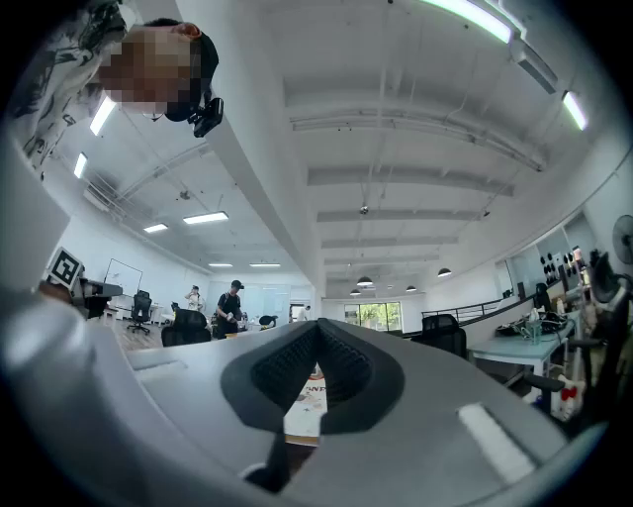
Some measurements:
[request] Depth reading at the surface at (278, 279)?
Options: 294 centimeters | 633 centimeters
[reply] 633 centimeters
[request] I'd like the distance from the camera to the surface at (359, 200).
Options: 352 centimeters | 204 centimeters
[reply] 352 centimeters
[request] So how far away from us is the surface at (383, 327) in this picture?
Options: 1161 centimeters | 4257 centimeters | 606 centimeters | 2223 centimeters
[reply] 606 centimeters
[request] Which is closer to where the photo was taken from, the surface at (361, 160) or the surface at (293, 283)?
Options: the surface at (293, 283) | the surface at (361, 160)
[reply] the surface at (361, 160)
[request] What's the camera's distance to the surface at (232, 182)?
Options: 176 centimeters | 291 centimeters
[reply] 291 centimeters
